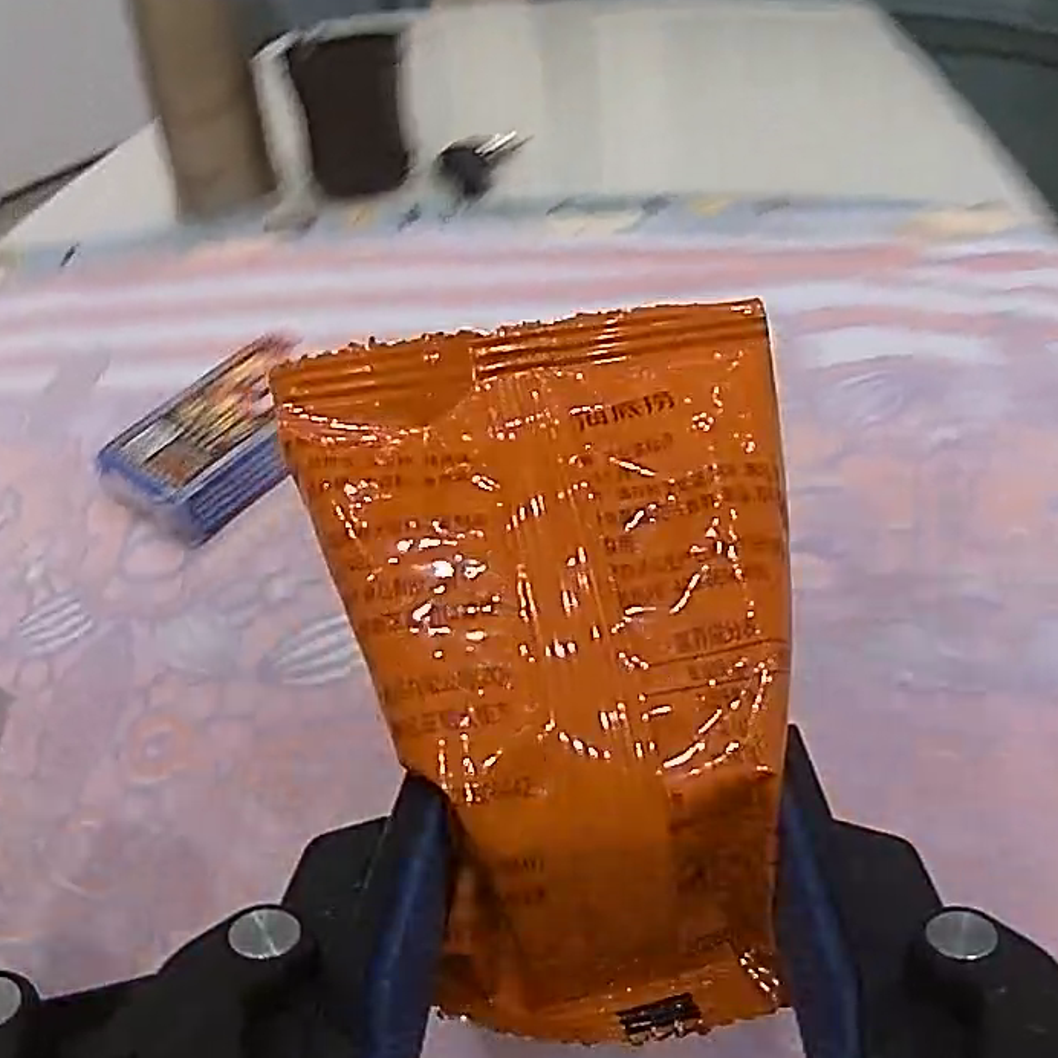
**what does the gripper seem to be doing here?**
picking up or holding a packet

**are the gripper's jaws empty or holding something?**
they're closed around something and holding it.

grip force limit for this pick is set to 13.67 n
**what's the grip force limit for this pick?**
13.67 n

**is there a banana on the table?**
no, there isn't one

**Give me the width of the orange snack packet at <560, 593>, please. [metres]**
0.048 m

